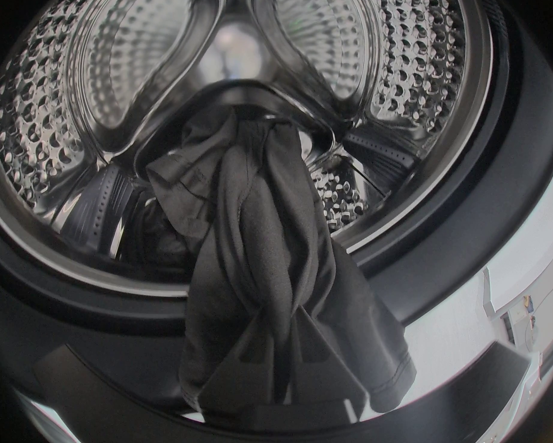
- dist the surface at (x=331, y=126) to the surface at (x=226, y=87)? Give it in centimetres.
- 20.9 centimetres
- How far away does the surface at (x=256, y=160) sit from the point where this was shot? Give it in centimetres.
- 11.2 centimetres
- Need the closer of the surface at (x=398, y=127) and the surface at (x=400, y=260) to the camera.
- the surface at (x=400, y=260)
- Is the surface at (x=331, y=126) nearer to the point the photo was taken from than the surface at (x=325, y=161)? Return a boolean.
- true
- Which is farther from the spot the photo was taken from, the surface at (x=367, y=263) or the surface at (x=226, y=87)?
- the surface at (x=226, y=87)
- Estimate, in the real 3D scene, the distance from the surface at (x=400, y=260) to the surface at (x=367, y=263). Give it in centimetres.
- 2.9 centimetres
